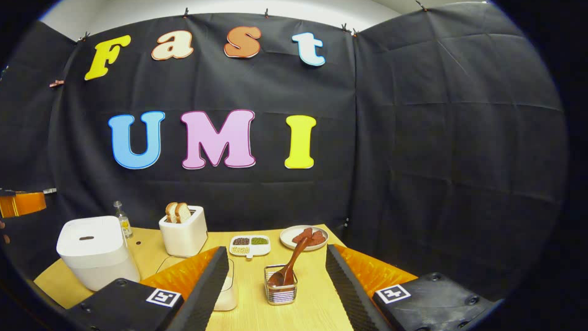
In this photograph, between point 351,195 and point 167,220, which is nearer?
point 167,220

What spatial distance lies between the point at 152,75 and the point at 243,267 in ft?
3.405

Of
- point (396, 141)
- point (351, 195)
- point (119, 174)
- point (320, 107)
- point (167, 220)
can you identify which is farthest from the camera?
point (351, 195)

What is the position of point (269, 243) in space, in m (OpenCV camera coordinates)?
(-0.088, 0.345, 0.714)

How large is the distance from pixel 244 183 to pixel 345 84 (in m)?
0.897

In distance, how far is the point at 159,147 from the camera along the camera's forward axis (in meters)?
0.760

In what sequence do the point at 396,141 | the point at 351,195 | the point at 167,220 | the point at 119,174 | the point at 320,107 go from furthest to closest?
1. the point at 351,195
2. the point at 320,107
3. the point at 396,141
4. the point at 119,174
5. the point at 167,220

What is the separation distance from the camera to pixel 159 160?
0.767 m

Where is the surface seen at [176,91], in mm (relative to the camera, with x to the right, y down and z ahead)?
(-547, -402, 759)

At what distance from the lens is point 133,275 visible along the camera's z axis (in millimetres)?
316

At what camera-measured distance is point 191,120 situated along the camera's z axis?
2.633 ft

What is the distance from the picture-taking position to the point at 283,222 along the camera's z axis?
40.05 inches

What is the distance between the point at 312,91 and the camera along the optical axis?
1.028m

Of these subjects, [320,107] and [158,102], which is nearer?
[158,102]

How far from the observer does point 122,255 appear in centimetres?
30.1

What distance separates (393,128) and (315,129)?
0.431 m

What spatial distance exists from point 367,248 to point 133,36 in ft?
6.291

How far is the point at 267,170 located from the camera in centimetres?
96.2

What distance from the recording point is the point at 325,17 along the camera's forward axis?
1.124 meters

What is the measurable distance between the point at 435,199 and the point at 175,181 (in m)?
1.221

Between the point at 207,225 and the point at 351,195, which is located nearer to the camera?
the point at 207,225

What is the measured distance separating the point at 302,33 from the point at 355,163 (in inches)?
39.24

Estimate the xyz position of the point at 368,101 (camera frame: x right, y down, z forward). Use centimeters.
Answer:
(46.3, -43.5, 109.6)
